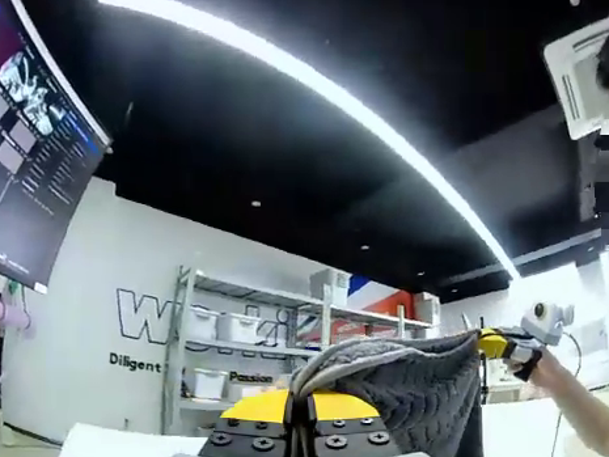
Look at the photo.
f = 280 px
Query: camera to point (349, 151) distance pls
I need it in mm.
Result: 2282 mm
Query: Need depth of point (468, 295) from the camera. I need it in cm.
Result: 480.8 cm
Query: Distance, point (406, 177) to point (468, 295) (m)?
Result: 3.737 m
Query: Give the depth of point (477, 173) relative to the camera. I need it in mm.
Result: 2367 mm
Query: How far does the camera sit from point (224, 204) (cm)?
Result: 277.5 cm
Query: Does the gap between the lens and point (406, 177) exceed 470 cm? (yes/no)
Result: no
